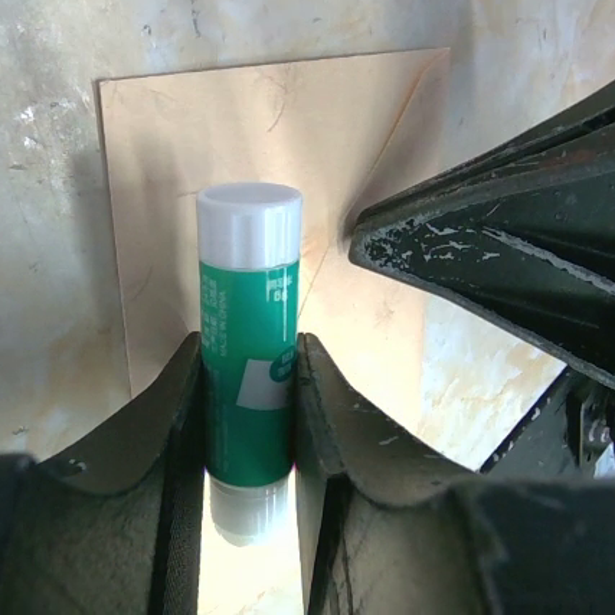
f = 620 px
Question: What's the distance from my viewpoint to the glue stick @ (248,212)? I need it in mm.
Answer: 108 millimeters

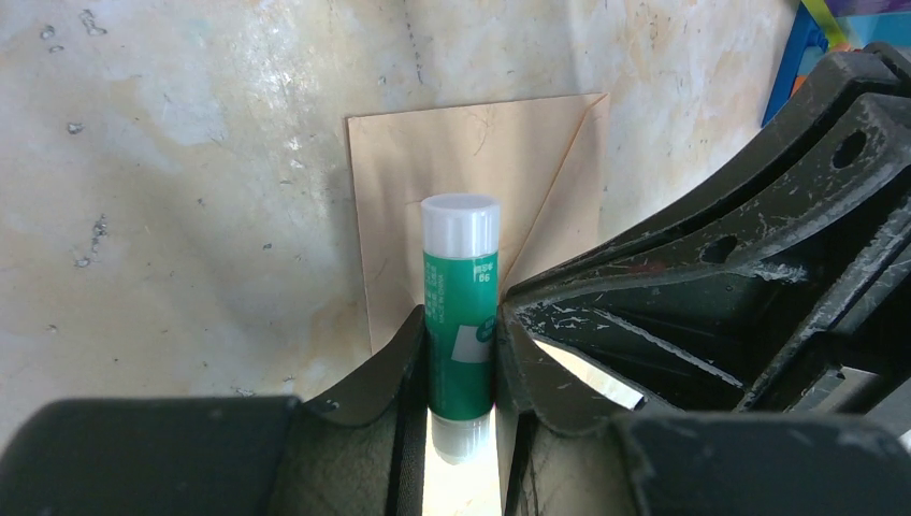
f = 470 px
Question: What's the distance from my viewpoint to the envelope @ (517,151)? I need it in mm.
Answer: 160 millimeters

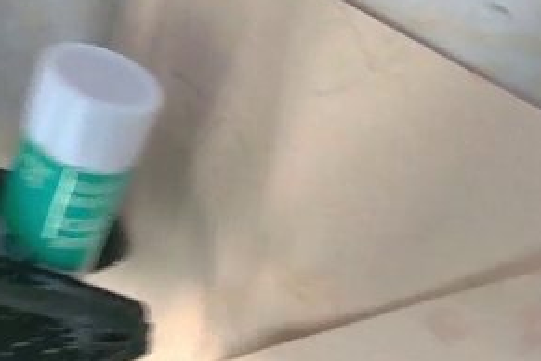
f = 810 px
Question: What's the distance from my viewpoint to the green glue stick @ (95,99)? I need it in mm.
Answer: 120 millimeters

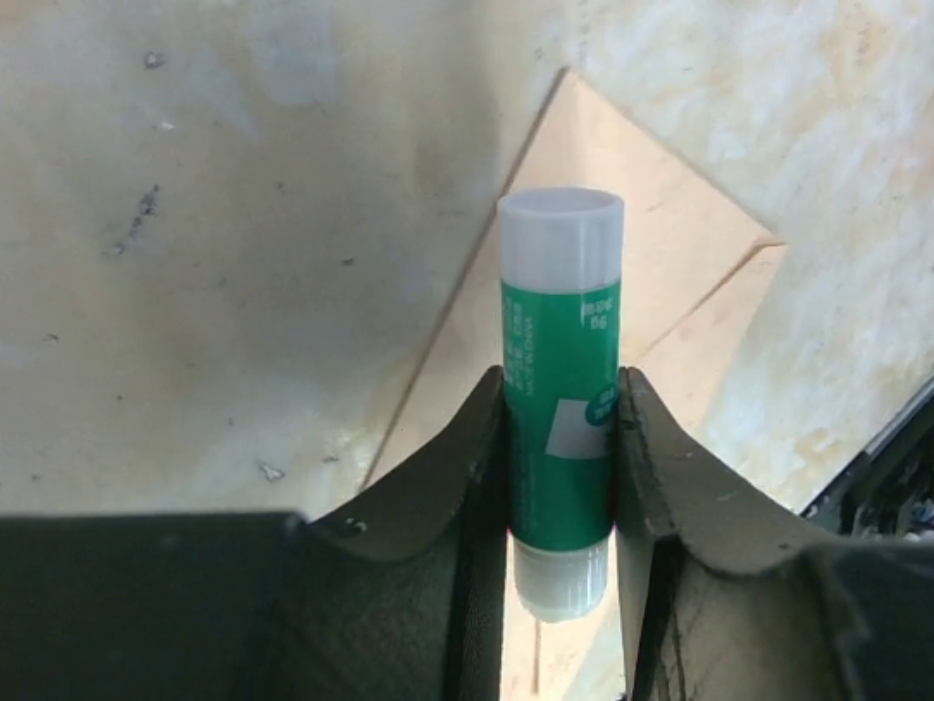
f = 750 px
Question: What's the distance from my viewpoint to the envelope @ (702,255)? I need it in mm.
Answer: 203 millimeters

